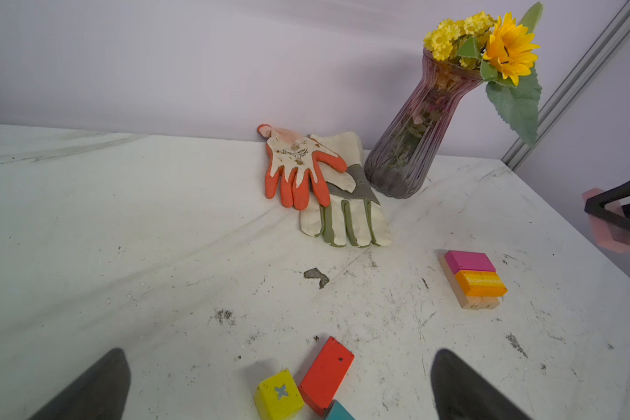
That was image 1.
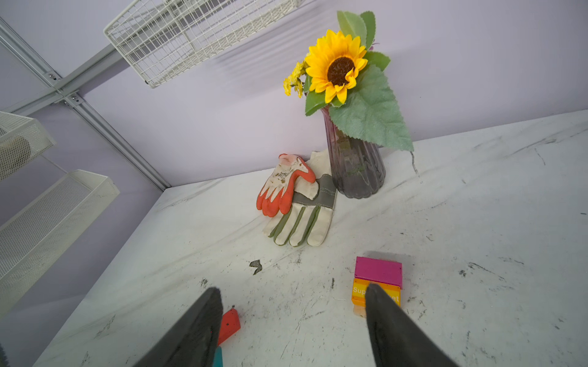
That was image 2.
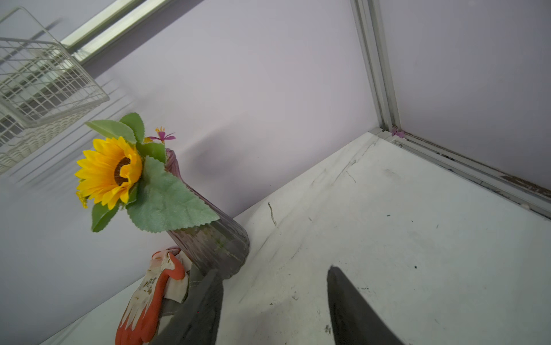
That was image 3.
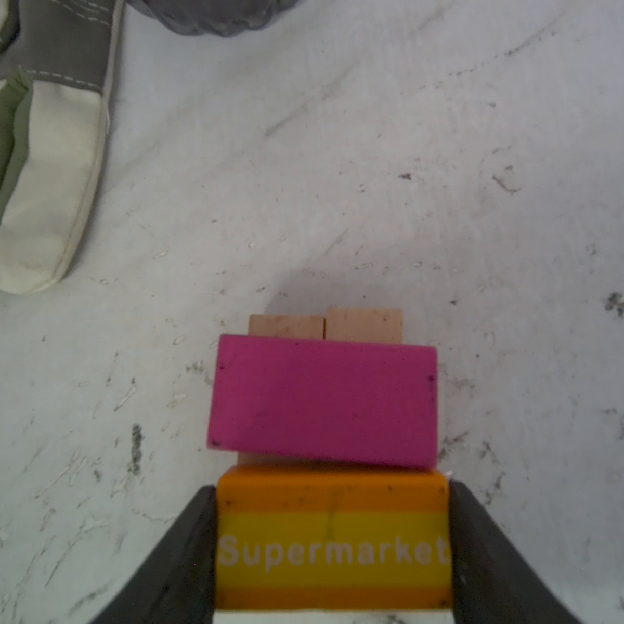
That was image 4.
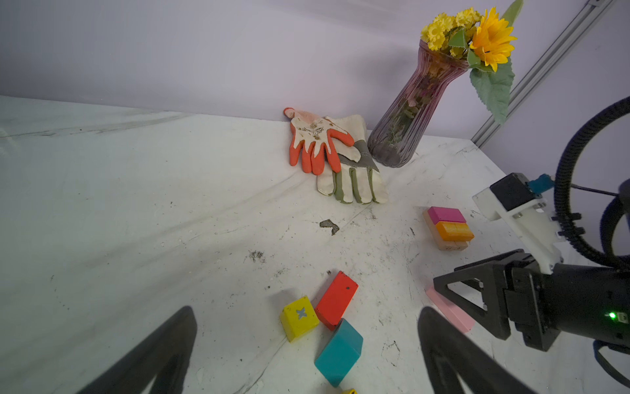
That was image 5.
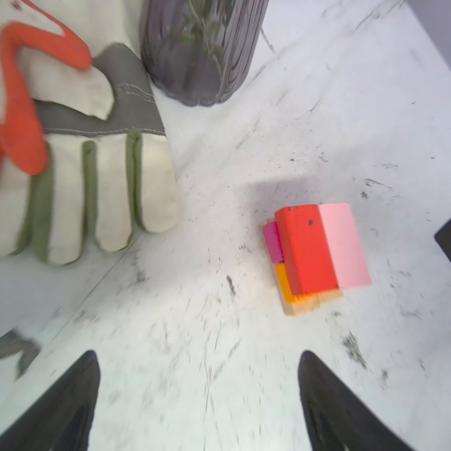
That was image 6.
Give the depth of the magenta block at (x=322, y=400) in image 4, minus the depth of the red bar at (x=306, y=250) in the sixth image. -3.4 in.
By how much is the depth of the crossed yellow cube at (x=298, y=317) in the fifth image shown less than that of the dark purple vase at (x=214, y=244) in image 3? 3.4 in.
